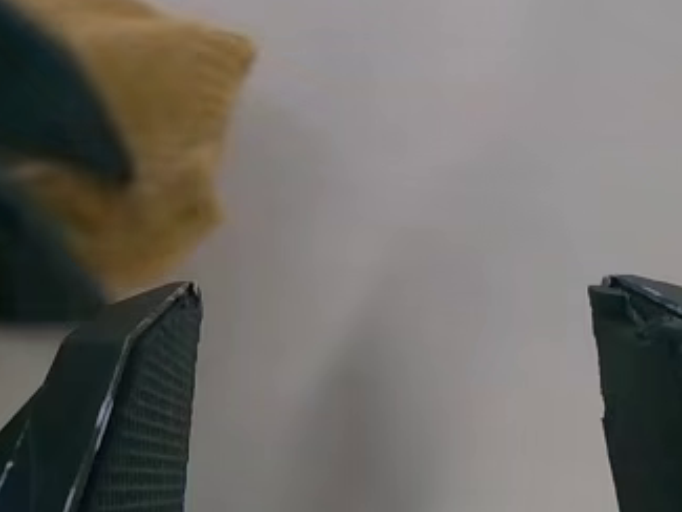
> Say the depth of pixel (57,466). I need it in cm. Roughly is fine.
roughly 6cm
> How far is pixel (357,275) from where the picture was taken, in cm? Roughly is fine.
roughly 19cm
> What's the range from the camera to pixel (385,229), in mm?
roughly 200mm
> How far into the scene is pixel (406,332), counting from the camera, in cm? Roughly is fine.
roughly 18cm
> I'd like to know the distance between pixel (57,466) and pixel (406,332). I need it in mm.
roughly 125mm
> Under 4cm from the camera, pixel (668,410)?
no
